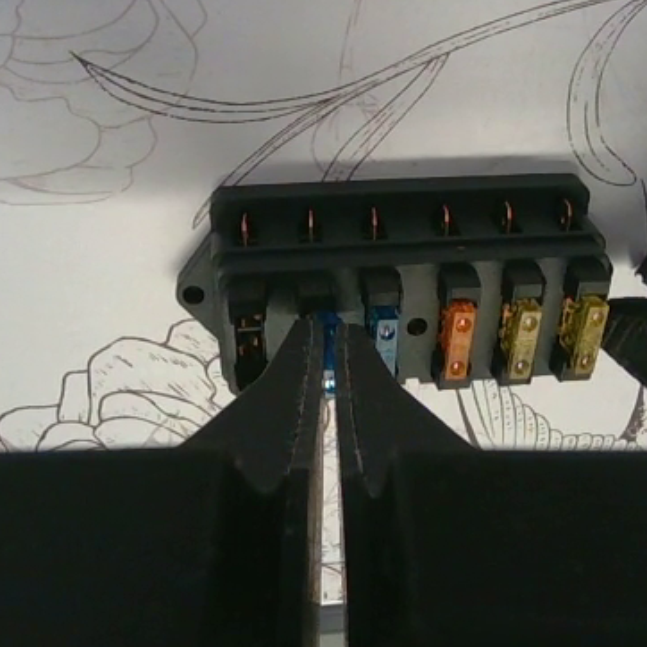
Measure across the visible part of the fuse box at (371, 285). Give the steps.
Actual size ≈ 10.5 cm
Edge pixels: (177, 293), (609, 276)
Size in pixels = √((609 − 177)² + (293 − 276)²) = 432 px
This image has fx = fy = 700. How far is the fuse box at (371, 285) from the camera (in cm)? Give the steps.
Depth = focal length × actual size ÷ size in pixels = 700 × 10.5 ÷ 432 = 17.0 cm
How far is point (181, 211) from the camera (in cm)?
17.4
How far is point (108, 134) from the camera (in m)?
0.163
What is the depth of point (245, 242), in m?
0.164
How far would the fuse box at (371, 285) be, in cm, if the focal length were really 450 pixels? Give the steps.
Depth = focal length × actual size ÷ size in pixels = 450 × 10.5 ÷ 432 = 10.9 cm
